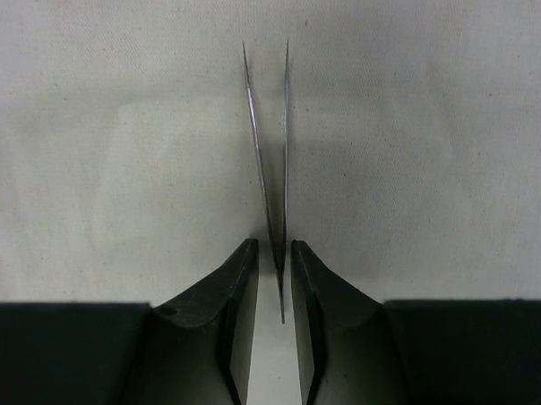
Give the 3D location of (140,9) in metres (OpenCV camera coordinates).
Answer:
(-0.041, -0.061, 0.110)

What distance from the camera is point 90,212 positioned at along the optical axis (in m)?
0.139

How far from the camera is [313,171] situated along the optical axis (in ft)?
0.441

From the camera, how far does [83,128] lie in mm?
126

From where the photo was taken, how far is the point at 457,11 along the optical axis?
111mm

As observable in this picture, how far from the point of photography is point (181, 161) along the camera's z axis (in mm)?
132

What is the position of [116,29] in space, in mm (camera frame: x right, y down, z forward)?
(-49, -56, 112)

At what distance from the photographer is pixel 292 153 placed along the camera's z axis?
0.430ft

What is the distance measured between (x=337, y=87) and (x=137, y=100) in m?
0.069

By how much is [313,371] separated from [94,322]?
4.8 cm

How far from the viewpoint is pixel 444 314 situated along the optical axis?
1.29 inches

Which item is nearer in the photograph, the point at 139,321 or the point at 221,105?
the point at 139,321

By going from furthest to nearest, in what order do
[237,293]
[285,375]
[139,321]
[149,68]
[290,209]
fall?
[285,375] > [290,209] > [149,68] > [237,293] > [139,321]

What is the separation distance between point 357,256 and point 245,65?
89mm

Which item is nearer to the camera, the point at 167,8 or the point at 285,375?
the point at 167,8

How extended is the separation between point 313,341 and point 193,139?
8.7cm

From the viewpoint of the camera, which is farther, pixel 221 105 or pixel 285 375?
pixel 285 375

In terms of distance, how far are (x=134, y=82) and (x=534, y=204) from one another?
16.1cm

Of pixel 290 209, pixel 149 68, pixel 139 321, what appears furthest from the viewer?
pixel 290 209

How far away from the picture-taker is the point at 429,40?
115mm

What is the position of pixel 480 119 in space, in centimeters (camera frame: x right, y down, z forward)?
(7.7, -3.0, 12.7)

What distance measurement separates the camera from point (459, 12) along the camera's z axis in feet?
0.367
